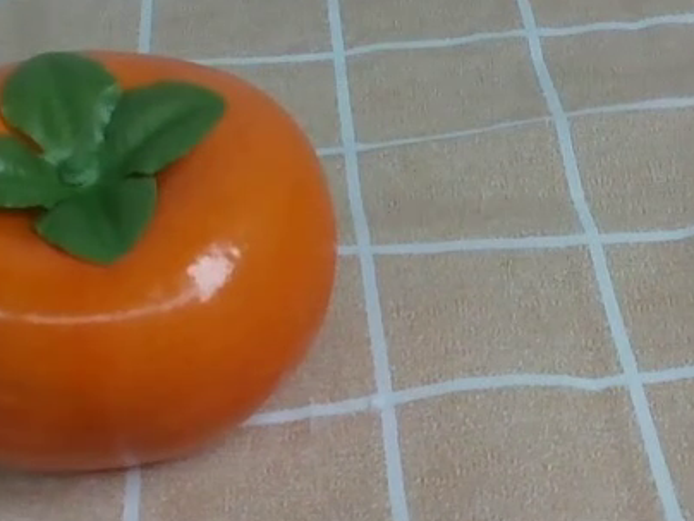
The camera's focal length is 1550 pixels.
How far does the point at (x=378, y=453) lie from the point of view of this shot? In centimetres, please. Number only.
28.8
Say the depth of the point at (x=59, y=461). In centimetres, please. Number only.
26.6
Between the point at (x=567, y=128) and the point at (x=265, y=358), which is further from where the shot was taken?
point at (x=567, y=128)
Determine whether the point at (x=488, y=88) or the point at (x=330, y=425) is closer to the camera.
point at (x=330, y=425)
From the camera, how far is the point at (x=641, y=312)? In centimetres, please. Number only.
31.1
